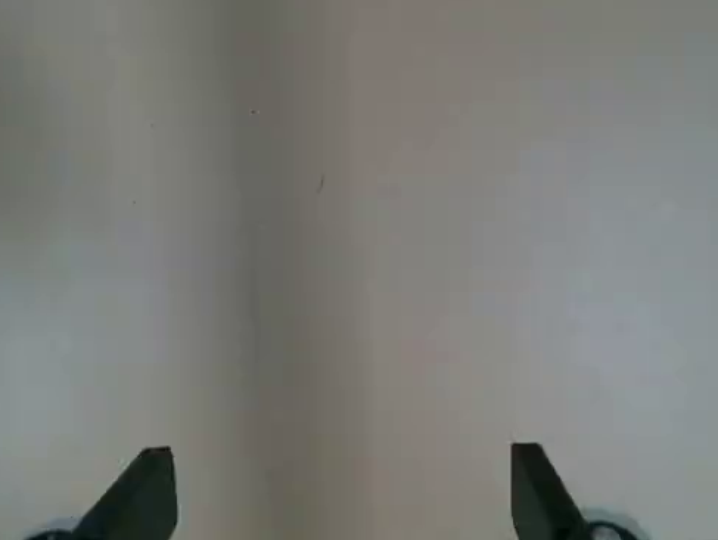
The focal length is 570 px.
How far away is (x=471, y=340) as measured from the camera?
2.033 feet

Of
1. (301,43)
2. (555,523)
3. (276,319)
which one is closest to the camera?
(555,523)

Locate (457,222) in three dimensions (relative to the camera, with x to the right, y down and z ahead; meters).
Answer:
(0.104, -0.051, 0.596)

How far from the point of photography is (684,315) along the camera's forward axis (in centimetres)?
61.2

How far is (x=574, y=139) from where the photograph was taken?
1.894 ft

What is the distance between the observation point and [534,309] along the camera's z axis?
61.4 centimetres

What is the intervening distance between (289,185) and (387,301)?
0.523 ft

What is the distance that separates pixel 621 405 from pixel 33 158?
680mm

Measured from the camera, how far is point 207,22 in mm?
558

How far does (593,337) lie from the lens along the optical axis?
61.8 cm

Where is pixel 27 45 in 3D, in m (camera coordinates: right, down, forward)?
(-0.327, -0.222, 0.562)

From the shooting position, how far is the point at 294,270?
23.85 inches

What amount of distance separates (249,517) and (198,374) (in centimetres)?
17.7

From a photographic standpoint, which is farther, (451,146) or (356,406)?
(356,406)

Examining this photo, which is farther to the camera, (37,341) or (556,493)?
(37,341)

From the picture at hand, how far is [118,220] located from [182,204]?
6.8cm

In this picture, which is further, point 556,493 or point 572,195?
point 572,195

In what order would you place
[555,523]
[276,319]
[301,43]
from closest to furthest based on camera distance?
[555,523] → [301,43] → [276,319]

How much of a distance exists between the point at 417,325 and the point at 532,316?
0.125 metres

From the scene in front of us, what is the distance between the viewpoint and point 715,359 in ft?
2.037

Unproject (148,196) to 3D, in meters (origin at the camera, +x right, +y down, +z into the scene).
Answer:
(-0.216, -0.075, 0.591)

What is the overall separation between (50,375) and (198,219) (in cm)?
23.6

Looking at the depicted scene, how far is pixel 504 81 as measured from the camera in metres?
0.567
